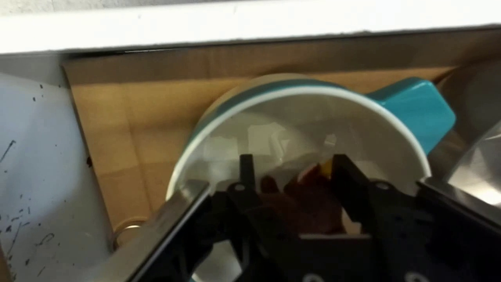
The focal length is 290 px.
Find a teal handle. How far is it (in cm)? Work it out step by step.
Location: (416, 111)
Edges: (393, 84), (445, 134)
Apparent size = √((445 - 393)² + (134 - 84)²) = 72 px
Actual size ≈ 4.0 cm
Depth = focal length × actual size / apparent size = 290 × 4.0 / 72 = 16.1 cm
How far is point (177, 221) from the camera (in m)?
0.101
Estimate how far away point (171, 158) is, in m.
0.191
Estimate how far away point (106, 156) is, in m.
0.187
